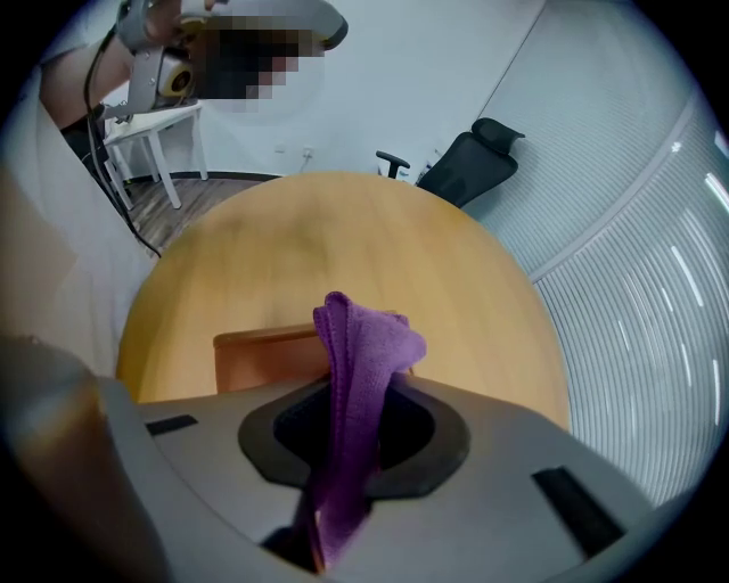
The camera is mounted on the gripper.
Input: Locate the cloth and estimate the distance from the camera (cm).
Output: (354, 362), 8.1 cm
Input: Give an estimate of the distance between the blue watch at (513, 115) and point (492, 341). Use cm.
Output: not in this picture
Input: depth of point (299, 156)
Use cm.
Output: 132.9 cm
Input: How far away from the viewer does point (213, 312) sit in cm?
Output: 16.3 cm
